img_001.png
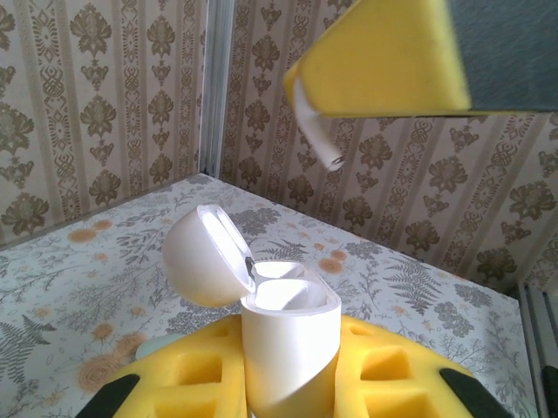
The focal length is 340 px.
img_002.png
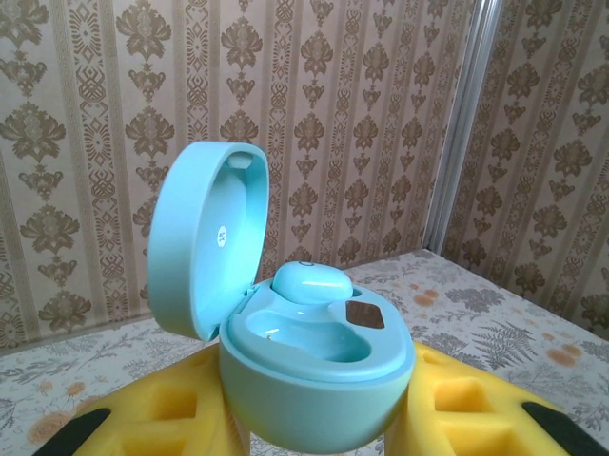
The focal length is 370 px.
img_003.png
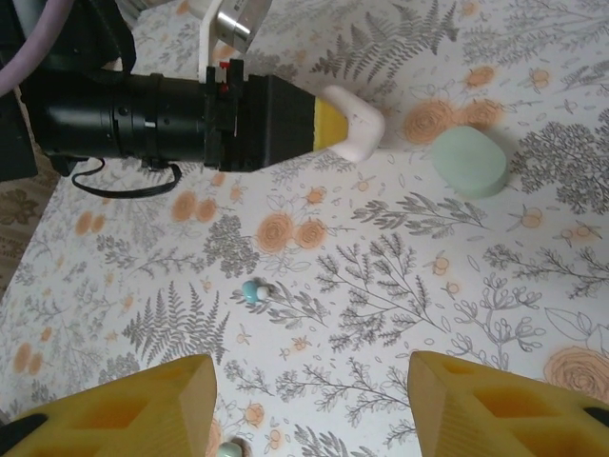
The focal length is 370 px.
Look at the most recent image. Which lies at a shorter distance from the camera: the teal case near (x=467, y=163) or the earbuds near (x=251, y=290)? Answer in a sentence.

The teal case sits closer.

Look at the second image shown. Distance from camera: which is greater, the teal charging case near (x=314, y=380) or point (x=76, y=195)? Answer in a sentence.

The more distant is point (x=76, y=195).

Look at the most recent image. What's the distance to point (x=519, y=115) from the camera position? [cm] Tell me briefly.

28.6 centimeters or so.

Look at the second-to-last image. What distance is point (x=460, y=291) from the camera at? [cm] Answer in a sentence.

The depth is 78.7 centimeters.

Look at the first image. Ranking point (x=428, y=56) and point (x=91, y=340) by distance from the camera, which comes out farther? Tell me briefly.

Farther: point (x=91, y=340)

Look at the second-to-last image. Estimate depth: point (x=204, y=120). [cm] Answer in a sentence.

The depth is 58.4 centimeters.

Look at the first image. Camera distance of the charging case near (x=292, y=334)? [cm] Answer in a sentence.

That's 6.3 centimeters.

